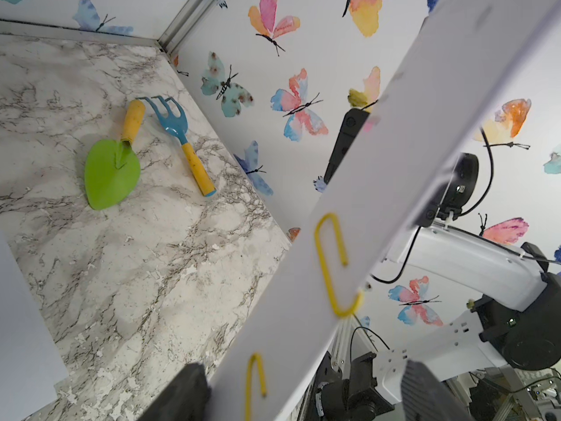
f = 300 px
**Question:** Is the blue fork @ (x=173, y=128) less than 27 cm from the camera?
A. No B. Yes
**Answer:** A.

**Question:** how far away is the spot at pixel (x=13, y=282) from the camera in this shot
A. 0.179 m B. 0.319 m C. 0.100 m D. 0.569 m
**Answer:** B.

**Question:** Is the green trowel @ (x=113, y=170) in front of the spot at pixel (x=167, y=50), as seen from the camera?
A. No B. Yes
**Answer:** B.

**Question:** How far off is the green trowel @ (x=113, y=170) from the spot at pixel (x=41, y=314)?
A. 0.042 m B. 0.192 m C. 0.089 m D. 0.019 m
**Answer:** B.

